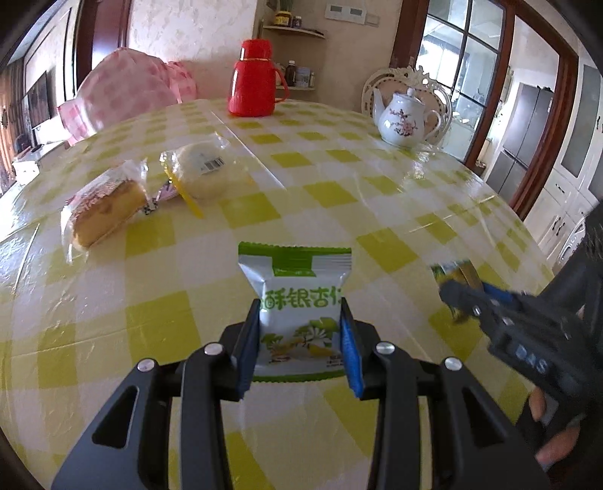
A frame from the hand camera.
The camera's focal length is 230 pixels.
Question: Find the white-and-green snack packet and give the pixel.
Answer: column 298, row 308

Question: Give the pixel coordinates of a wrapped round bun.
Answer: column 201, row 172

